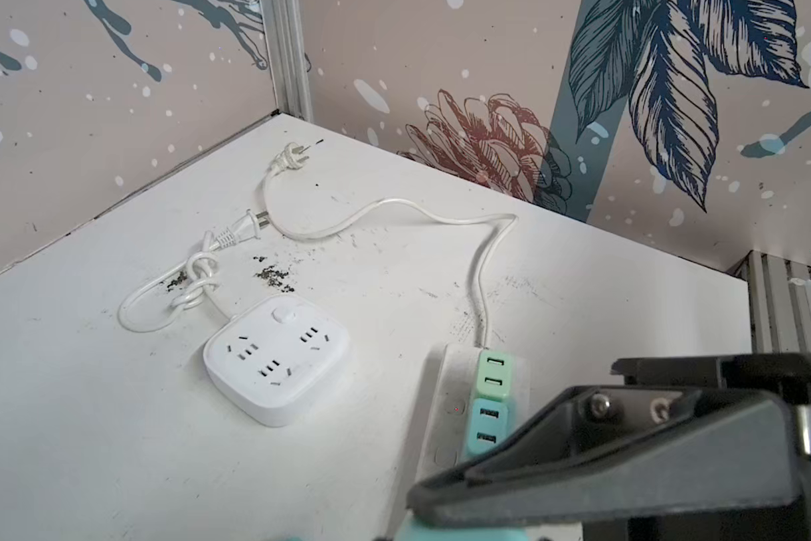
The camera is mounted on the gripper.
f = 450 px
To place the rounded square socket @ (278, 370) at the white power strip @ (448, 398), which direction across the image would it travel, left or right? right
Is the rounded square socket @ (278, 370) too wide to go between the gripper's fingers at their full opening of 8 in? no
